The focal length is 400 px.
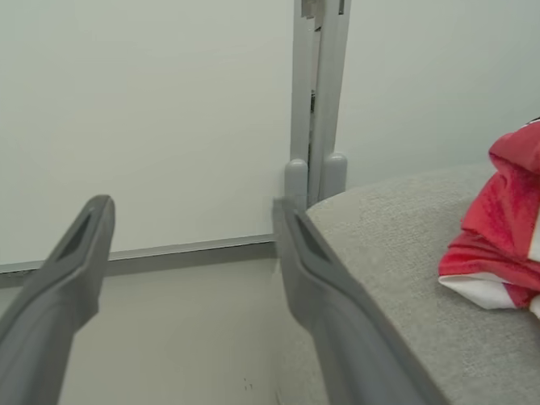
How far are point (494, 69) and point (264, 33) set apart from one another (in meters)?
0.376

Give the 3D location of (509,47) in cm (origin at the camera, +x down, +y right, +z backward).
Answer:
(-24.1, 36.3, -67.9)

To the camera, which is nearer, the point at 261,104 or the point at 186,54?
the point at 186,54

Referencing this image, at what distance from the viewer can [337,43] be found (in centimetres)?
61.2

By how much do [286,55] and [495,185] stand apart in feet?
1.240

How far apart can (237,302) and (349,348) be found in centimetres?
68.4

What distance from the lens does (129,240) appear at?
71.4cm

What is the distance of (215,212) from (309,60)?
0.990 ft

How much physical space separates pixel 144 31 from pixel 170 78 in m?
0.079

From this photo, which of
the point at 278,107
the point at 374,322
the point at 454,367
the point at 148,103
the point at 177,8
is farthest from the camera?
the point at 278,107

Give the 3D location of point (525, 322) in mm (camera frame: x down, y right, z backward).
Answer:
(74, 156, -288)

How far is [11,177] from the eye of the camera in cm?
58.6

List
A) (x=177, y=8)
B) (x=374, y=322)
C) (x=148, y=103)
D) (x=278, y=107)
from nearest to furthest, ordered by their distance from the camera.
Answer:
(x=374, y=322)
(x=177, y=8)
(x=148, y=103)
(x=278, y=107)

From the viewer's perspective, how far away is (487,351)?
27.8cm

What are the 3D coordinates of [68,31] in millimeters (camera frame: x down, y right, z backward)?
(-240, -278, -495)

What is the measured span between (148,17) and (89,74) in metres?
0.121

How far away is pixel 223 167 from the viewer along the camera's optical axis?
676 mm

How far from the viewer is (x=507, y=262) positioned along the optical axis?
0.283 m

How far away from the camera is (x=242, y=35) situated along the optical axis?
0.566 m

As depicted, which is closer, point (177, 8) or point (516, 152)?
point (516, 152)

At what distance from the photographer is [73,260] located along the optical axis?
3.15 inches

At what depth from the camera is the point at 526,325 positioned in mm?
286

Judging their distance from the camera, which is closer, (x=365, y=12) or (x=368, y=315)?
(x=368, y=315)
